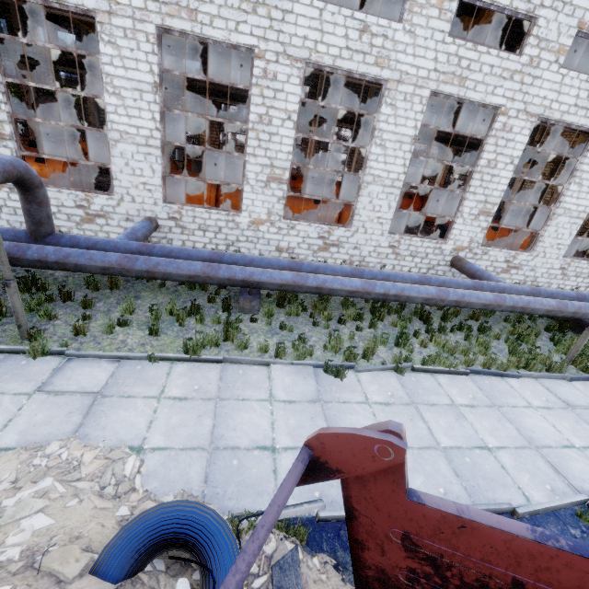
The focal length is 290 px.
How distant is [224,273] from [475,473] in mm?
6640

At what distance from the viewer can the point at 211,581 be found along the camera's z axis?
2742mm

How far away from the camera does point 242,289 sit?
8.51 m

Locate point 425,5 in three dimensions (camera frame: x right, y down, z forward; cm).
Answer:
(409, -901, 920)

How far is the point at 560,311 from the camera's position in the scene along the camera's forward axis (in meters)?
9.66

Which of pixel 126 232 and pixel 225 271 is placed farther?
pixel 126 232

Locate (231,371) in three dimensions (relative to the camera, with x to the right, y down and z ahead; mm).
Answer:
(-1321, 1610, 6172)

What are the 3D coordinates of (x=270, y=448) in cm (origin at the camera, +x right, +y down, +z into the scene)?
(-39, 248, 474)

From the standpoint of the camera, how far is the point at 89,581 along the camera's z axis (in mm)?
2557

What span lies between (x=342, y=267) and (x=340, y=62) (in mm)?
6702

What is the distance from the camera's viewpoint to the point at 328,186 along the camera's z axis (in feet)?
81.1

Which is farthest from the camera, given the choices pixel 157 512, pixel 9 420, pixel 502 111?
pixel 502 111

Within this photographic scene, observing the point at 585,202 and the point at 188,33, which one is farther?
the point at 585,202

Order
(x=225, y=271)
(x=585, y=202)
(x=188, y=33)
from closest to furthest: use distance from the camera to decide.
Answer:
(x=225, y=271) → (x=188, y=33) → (x=585, y=202)

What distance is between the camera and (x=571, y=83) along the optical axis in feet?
35.0

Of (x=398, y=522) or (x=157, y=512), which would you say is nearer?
(x=398, y=522)

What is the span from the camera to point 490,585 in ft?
4.71

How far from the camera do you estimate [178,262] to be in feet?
24.9

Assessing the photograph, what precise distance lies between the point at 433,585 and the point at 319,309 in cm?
731

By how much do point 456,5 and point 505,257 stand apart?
32.1ft

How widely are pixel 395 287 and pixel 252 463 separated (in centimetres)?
613

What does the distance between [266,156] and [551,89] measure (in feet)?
35.0

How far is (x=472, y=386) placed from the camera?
7008 mm
